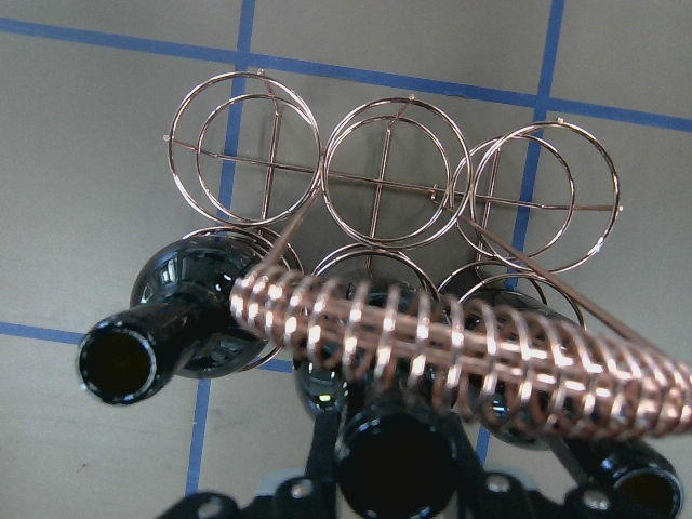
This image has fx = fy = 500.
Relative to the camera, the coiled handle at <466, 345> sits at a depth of 3 inches.
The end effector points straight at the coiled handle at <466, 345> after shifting 0 inches to the right and 2 inches up.
